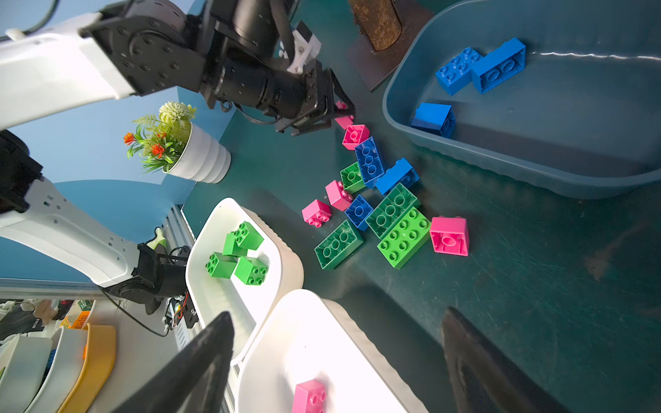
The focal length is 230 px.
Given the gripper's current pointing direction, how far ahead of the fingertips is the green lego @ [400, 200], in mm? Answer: 187 mm.
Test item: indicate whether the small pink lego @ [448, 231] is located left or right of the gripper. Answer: It's right for the small pink lego @ [448, 231].
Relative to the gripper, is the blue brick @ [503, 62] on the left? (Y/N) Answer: N
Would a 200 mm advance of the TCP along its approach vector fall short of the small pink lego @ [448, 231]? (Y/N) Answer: N
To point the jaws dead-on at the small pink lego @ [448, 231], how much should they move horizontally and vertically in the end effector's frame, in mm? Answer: You'd move 117 mm right and 49 mm down.
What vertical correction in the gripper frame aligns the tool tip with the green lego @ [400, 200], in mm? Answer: Move the gripper 52 mm down.
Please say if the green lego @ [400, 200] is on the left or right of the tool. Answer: Right for the green lego @ [400, 200].
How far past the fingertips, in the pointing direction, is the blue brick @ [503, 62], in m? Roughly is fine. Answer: Estimated 0.23 m.
